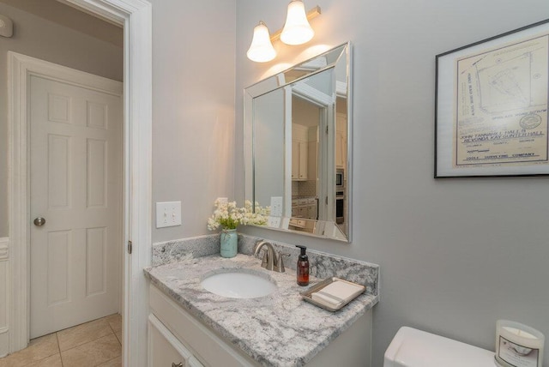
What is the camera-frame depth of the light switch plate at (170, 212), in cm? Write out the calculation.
Edge pixels: (168, 201), (168, 227)
Real size parallel to the image plane: about 13.3 cm
Size in pixels = 227 - 201 = 26 px
Focal length: about 250 px
Distance = focal length * real size / size in pixels = 250 * 13.3 / 26 = 127.9 cm
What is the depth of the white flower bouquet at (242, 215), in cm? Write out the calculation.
Edge pixels: (207, 219), (268, 219)
Real size parallel to the image plane: about 34.6 cm
Size in pixels = 268 - 207 = 61 px
Distance = focal length * real size / size in pixels = 250 * 34.6 / 61 = 141.8 cm
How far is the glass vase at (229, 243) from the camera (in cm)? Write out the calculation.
Edge pixels: (229, 229), (229, 258)
Real size parallel to the image plane: about 16.1 cm
Size in pixels = 258 - 229 = 29 px
Distance = focal length * real size / size in pixels = 250 * 16.1 / 29 = 138.8 cm
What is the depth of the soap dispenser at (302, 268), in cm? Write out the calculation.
Edge pixels: (302, 245), (303, 286)
Real size parallel to the image plane: about 16.7 cm
Size in pixels = sqrt((303 - 302)^2 + (286 - 245)^2) = 41 px
Distance = focal length * real size / size in pixels = 250 * 16.7 / 41 = 101.8 cm
